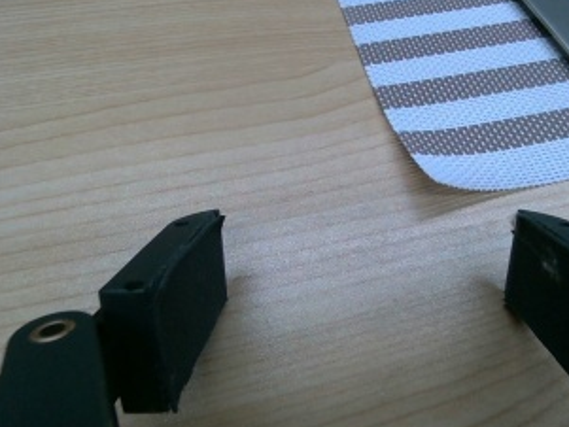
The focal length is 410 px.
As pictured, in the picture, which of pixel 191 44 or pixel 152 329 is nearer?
pixel 152 329

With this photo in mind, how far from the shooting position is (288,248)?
4.41 inches

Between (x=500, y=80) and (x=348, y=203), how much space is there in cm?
7.2

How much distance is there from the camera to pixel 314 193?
0.392ft

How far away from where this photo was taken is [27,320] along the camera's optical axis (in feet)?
0.36

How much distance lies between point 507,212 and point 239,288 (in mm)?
77

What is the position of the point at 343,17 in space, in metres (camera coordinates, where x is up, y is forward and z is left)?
(0.076, 0.157, -0.023)

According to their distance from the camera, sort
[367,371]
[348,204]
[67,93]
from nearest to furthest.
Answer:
[367,371] → [348,204] → [67,93]

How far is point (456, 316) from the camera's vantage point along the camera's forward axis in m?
0.10

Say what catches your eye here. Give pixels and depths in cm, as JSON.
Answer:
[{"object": "mat", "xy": [530, 91], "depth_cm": 13.1}]

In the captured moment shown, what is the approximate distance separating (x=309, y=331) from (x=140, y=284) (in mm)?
49

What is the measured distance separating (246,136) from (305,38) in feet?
0.16

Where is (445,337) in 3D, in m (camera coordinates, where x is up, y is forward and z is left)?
(-0.030, 0.096, -0.039)

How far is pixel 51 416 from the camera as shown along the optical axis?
0.158 ft

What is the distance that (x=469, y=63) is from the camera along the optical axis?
0.14m

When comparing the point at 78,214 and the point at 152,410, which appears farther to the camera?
the point at 78,214

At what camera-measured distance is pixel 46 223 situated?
0.404ft

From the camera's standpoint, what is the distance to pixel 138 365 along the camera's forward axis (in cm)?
6.6
